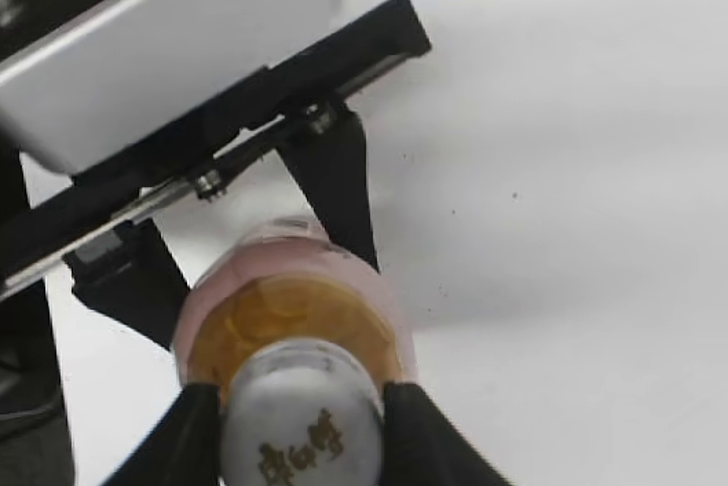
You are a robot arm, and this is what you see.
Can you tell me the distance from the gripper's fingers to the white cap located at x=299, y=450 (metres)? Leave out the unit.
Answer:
0.008
